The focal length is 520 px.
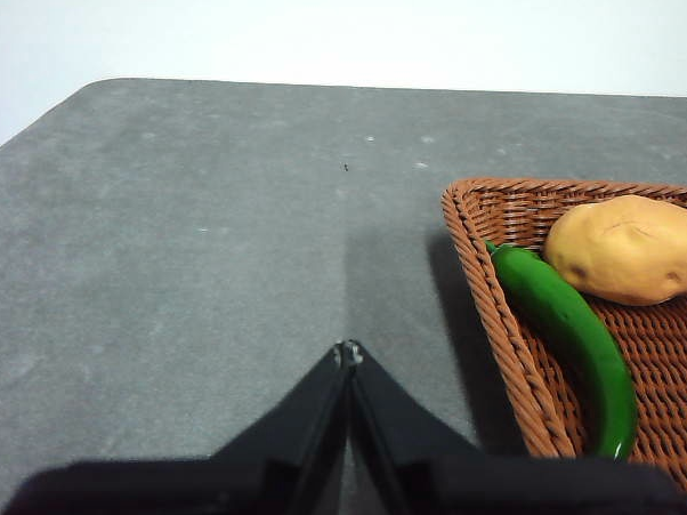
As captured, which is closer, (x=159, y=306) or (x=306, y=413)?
(x=306, y=413)

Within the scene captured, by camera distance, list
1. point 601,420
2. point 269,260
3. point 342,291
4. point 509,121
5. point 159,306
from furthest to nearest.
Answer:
1. point 509,121
2. point 269,260
3. point 342,291
4. point 159,306
5. point 601,420

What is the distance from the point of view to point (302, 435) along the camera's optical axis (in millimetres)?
85

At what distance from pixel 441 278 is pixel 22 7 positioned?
672 millimetres

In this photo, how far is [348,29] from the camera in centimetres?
71.2

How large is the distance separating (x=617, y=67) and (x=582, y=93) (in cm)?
5.8

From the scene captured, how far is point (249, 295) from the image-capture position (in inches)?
13.39

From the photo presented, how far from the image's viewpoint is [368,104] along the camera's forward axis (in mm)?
688

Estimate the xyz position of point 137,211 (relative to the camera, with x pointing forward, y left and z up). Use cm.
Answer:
(42.3, 16.7, 3.7)

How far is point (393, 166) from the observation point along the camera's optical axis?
0.524 metres

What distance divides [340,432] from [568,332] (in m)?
0.197

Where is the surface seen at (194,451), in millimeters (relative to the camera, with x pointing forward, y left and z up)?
(243, 69, -90)

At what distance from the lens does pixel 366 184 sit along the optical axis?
485 millimetres

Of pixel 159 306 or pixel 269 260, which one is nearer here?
pixel 159 306

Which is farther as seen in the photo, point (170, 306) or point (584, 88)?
point (584, 88)

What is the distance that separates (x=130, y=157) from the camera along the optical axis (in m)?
0.515

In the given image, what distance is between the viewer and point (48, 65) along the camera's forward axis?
719 millimetres

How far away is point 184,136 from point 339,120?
184mm

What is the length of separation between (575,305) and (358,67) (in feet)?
1.845

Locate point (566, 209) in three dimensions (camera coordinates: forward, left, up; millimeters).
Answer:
(359, -154, 33)

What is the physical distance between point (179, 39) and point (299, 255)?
48.0cm

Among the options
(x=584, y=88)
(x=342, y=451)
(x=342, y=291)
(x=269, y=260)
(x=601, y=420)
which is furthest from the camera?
(x=584, y=88)

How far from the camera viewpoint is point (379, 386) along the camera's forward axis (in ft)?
0.343
